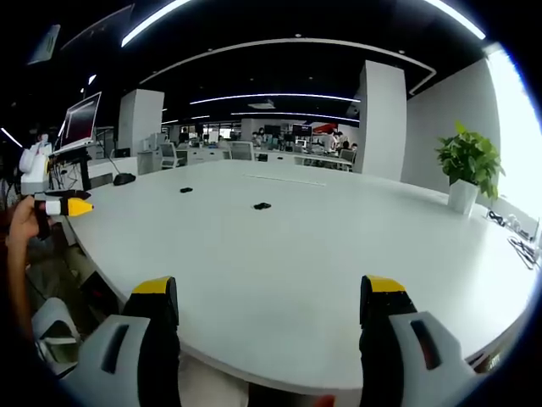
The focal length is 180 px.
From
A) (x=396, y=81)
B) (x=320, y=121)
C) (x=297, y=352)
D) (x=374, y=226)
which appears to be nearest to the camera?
(x=297, y=352)

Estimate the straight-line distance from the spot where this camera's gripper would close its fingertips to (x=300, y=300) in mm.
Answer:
33

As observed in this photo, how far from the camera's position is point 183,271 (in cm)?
15.6

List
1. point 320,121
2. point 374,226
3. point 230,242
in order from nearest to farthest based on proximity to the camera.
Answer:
point 230,242 → point 374,226 → point 320,121

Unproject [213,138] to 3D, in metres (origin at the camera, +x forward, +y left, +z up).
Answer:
(5.147, 1.750, 2.029)

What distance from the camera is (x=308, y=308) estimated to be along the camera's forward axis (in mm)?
128

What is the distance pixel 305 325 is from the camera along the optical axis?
0.363 feet

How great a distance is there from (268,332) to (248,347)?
0.062 ft

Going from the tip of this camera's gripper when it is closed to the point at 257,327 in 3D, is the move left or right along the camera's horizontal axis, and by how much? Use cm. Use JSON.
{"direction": "left", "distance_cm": 2.0}

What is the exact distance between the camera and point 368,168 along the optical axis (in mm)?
2527

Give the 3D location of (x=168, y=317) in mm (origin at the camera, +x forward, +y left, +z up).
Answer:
(64, 49, -56)

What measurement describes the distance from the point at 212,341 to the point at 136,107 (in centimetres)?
538.5

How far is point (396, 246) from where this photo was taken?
0.233 meters

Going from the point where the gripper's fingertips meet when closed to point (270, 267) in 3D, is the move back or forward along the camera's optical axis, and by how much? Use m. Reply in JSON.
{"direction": "forward", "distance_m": 0.054}

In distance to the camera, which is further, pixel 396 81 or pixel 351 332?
pixel 396 81

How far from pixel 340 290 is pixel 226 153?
2.958 meters

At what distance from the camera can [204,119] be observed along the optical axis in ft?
16.337

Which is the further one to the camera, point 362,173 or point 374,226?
point 362,173

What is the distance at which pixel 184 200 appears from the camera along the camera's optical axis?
1.231 ft

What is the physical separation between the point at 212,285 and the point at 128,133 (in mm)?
5331

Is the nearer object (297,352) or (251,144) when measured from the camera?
(297,352)

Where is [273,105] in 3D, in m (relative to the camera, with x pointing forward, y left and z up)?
(4.877, -0.119, 2.981)

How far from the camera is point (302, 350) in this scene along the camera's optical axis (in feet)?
0.290

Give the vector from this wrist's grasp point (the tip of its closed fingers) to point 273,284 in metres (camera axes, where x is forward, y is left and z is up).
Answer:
(0.028, 0.008, -0.020)

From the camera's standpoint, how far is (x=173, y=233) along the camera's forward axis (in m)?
0.228

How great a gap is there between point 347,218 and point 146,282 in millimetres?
355

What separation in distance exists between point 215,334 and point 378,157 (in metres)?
3.038
